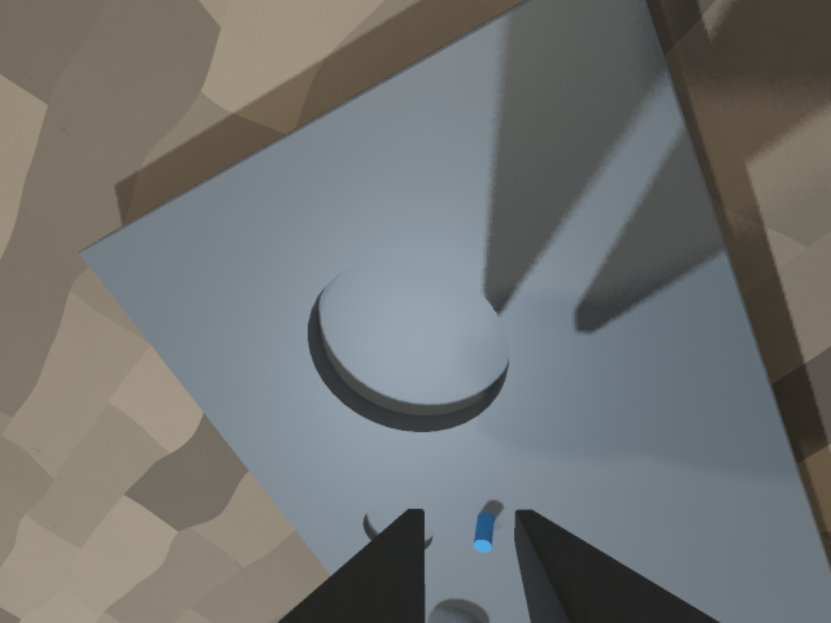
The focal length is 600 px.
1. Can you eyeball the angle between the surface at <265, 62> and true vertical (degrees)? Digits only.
90
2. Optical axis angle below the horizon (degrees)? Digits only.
59
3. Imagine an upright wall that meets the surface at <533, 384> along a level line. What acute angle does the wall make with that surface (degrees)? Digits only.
90
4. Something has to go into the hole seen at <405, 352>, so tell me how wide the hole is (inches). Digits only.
2.0
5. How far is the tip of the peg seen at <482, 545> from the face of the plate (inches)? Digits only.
0.4
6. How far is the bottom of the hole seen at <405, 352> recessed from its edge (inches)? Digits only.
0.3
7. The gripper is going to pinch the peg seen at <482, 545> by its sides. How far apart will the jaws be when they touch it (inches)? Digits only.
0.2
